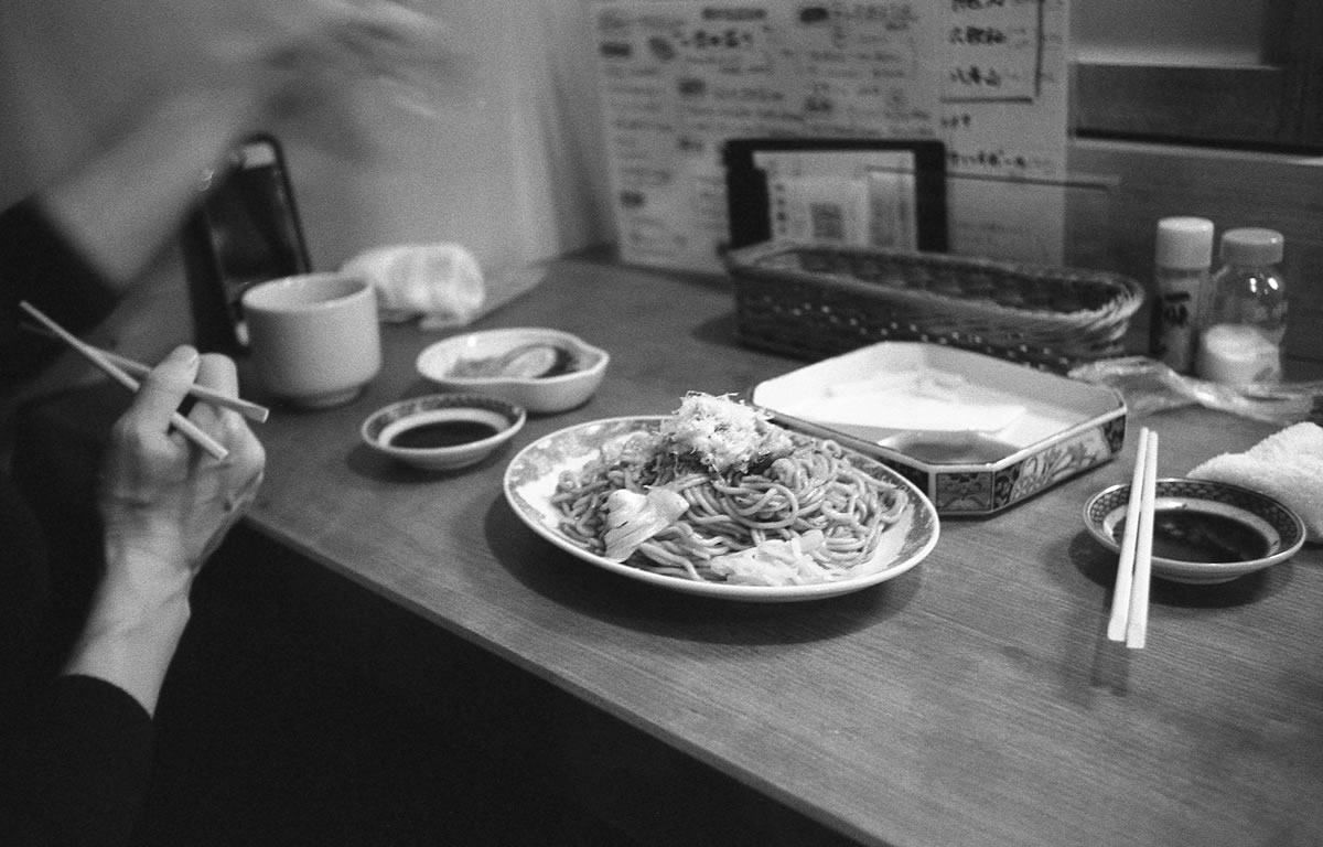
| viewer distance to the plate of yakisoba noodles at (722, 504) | 38.6 inches |
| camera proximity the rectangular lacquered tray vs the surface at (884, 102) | the rectangular lacquered tray |
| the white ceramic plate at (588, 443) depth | 43.9 inches |
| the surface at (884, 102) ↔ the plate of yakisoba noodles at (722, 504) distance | 21.2 inches |
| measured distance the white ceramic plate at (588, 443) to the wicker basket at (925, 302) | 10.4 inches |
